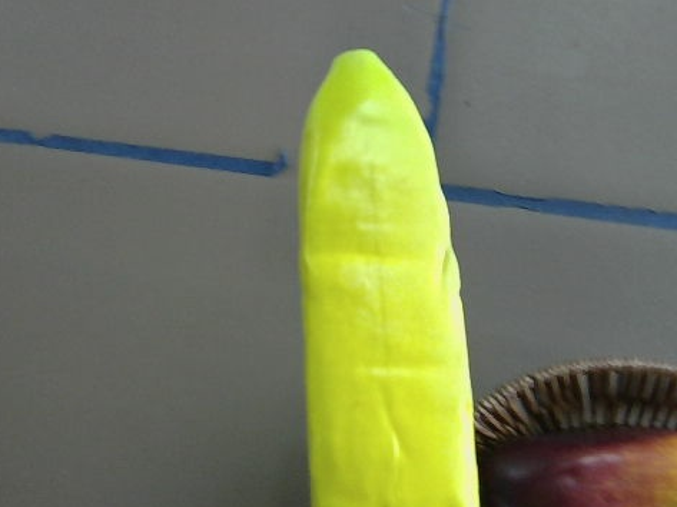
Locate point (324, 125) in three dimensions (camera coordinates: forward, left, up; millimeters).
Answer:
(135, 3, 26)

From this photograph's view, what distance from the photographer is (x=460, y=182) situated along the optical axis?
0.402 meters

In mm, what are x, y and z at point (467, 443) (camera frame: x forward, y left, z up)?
(120, -23, -34)

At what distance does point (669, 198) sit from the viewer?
379 mm

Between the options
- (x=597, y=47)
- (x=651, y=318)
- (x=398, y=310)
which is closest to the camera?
(x=398, y=310)

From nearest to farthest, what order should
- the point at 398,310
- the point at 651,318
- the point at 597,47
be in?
the point at 398,310 < the point at 651,318 < the point at 597,47

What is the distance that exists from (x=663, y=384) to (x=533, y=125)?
16.6 cm

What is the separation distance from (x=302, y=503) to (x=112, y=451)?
123 mm

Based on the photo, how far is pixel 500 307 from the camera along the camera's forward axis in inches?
15.11

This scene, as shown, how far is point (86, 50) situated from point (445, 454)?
438 millimetres

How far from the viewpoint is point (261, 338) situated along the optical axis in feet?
1.329

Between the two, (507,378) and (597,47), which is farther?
(597,47)

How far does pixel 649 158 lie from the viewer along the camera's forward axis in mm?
385

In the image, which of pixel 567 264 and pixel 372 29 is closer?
pixel 567 264

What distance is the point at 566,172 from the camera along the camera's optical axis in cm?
39.2

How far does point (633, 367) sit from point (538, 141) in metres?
0.147

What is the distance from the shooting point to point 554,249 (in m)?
0.385

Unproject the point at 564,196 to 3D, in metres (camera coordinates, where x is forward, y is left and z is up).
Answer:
(0.389, -0.133, 0.033)

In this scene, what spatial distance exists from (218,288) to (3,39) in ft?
0.831

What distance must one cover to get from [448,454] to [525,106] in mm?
326

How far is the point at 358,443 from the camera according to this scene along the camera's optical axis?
118 mm

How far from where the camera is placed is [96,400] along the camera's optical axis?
416 millimetres

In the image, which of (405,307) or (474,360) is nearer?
(405,307)
